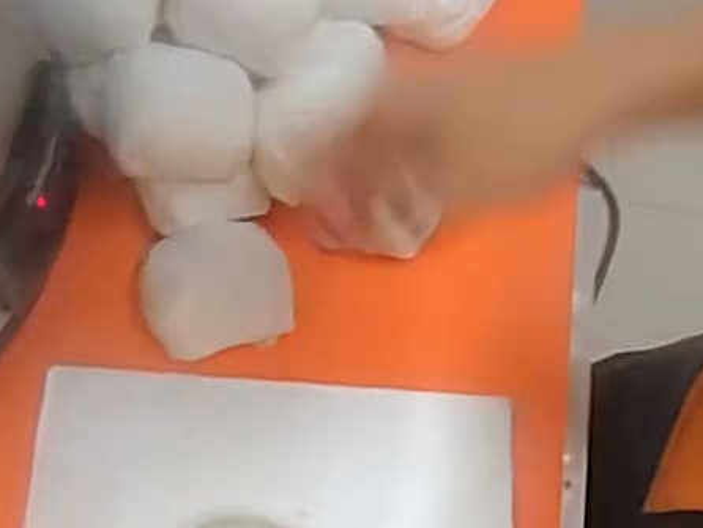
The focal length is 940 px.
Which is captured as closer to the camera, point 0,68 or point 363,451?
point 0,68

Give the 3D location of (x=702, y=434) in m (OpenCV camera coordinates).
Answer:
(0.179, 0.088, 0.496)

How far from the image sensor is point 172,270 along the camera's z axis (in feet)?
1.803

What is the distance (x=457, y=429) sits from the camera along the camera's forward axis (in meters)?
0.550

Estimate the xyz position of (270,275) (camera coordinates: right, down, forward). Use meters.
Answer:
(-0.049, 0.007, 0.561)

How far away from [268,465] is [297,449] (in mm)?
20

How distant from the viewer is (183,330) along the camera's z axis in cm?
54.6

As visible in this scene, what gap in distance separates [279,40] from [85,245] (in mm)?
193

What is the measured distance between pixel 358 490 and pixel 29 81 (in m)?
0.290

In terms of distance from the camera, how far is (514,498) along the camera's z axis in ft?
1.765

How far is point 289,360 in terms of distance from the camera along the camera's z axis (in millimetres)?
552

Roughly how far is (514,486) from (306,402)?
0.128 m

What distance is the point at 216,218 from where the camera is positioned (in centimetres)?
56.2

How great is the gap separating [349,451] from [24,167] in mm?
241

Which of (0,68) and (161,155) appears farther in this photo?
(161,155)

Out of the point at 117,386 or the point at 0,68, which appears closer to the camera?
the point at 0,68

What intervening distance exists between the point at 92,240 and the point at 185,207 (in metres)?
0.093

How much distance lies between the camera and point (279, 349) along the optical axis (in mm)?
553

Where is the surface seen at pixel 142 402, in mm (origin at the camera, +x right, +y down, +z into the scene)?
(-123, 82, 541)

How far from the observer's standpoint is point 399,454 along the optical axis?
54.5 cm

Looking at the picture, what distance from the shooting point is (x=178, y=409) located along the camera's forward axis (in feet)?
1.787
